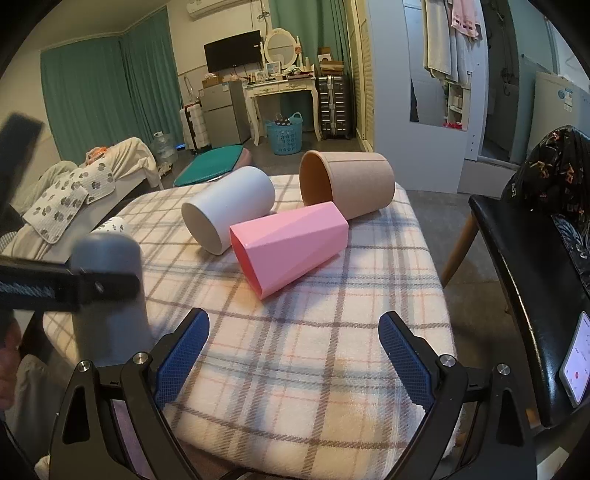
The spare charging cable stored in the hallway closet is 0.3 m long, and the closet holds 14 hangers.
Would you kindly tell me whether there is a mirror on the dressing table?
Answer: Yes, there is a mirror on the dressing table.
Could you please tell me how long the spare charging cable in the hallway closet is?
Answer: 0.3 m
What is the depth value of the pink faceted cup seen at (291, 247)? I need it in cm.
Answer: 17.5cm
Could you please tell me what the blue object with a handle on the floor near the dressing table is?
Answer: It is a plastic basket.
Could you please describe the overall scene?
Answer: This is a lived-in room with a plaid-covered table in front, where several cup-like containers are lying on their sides. A bed, green curtains and a dressing table are visible behind it, with a dark chair to the right. Black gripper fingers with blue pads reach in from the bottom of the view.
